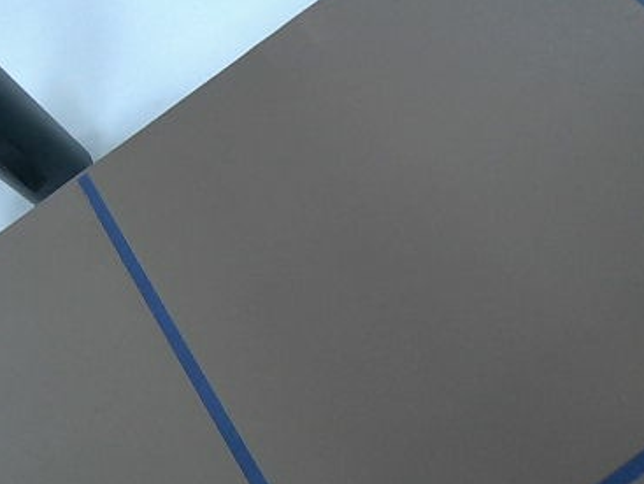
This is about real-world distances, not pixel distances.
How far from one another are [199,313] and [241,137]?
13.9 cm

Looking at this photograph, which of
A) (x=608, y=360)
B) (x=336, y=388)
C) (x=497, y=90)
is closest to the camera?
(x=608, y=360)

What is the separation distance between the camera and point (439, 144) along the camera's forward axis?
57.1 centimetres

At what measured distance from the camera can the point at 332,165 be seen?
58.5 centimetres

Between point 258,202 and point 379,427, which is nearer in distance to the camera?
point 379,427

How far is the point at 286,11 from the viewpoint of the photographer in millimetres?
785

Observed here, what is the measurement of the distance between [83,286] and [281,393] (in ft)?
0.58

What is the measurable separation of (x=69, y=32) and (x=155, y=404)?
0.47 metres

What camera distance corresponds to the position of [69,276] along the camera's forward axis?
0.60 metres

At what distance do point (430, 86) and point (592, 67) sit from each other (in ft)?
0.36

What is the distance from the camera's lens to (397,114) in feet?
1.93

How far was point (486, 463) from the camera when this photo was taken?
1.584 ft

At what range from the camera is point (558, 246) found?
52.3cm

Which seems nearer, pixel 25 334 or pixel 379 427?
pixel 379 427

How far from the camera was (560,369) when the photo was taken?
49.3 cm

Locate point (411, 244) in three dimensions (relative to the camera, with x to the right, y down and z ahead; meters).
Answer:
(0.060, 0.002, 0.547)

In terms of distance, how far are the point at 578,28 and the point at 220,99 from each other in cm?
26.6

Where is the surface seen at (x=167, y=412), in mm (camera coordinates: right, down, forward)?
(-103, 114, 542)

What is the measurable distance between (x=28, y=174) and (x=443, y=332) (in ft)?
1.31

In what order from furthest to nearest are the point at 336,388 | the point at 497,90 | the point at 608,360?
the point at 497,90 > the point at 336,388 > the point at 608,360

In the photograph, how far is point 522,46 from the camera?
1.920 feet

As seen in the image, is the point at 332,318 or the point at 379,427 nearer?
the point at 379,427

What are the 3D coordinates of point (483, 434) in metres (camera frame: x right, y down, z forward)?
(0.096, 0.114, 0.490)
